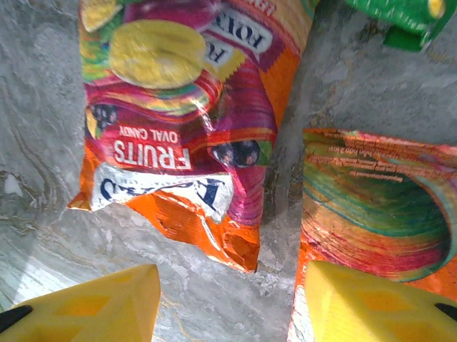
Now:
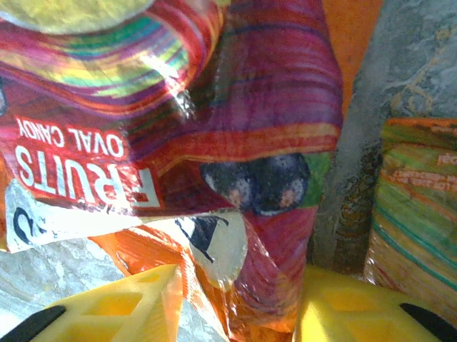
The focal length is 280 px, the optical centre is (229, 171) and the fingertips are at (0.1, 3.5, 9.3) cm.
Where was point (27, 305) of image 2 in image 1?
[80, 266]
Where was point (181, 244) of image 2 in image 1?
[196, 205]
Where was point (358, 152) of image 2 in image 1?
[296, 148]
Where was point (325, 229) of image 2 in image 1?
[282, 195]
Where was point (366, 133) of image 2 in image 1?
[299, 138]
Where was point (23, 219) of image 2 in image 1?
[109, 184]
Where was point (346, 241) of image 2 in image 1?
[293, 201]
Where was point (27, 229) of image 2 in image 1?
[111, 189]
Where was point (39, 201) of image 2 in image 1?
[125, 170]
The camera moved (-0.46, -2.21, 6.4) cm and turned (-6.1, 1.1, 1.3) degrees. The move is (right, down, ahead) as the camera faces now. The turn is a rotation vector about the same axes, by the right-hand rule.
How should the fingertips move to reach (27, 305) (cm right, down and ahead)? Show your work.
Match in image 1: (80, 266)
Lens distortion: small
Without the rotation = (80, 266) rotated by (6.1, -1.1, -1.3) degrees = (80, 238)
Disparity in y = 238 - 305 = -67 px
Pixels from centre = 238 - 171 = 67 px
Depth = (focal length * move down - pixels from centre * move ahead) / disparity = (280 * (-2.21) - 67 * 6.4) / (-67) = (-618.8 - 428.8) / (-67) = -1047.6 / (-67) = 15.6 cm
Right of the camera ~ -11.4 cm
Down from the camera ~ 7.6 cm
Offset = (right, down, depth) - fingertips = (-11.4, 7.6, 15.6) - (0.1, 3.5, 9.3) = (-11.5, 4.1, 6.3) cm
Between the fingers? no
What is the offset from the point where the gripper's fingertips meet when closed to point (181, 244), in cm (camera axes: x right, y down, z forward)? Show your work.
Match in image 1: (196, 205)
Lens distortion: small
Without the rotation = (196, 205) rotated by (6.1, -1.1, -1.3) degrees = (191, 176)
Disparity in y = 176 - 244 = -68 px
Pixels from centre = 176 - 171 = 5 px
Depth = (focal length * move down - pixels from centre * move ahead) / disparity = (280 * (-2.21) - 5 * 6.4) / (-68) = (-618.8 - 32) / (-68) = -650.8 / (-68) = 9.6 cm
Right of the camera = (x - centre x) * depth / focal length = (181 - 229) * 9.6 / 280 = -1.6 cm
Down from the camera = (y - centre y) * depth / focal length = (244 - 171) * 9.6 / 280 = 2.5 cm
Offset = (right, down, depth) - fingertips = (-1.6, 2.5, 9.6) - (0.1, 3.5, 9.3) = (-1.7, -1.0, 0.3) cm
Between the fingers? maybe
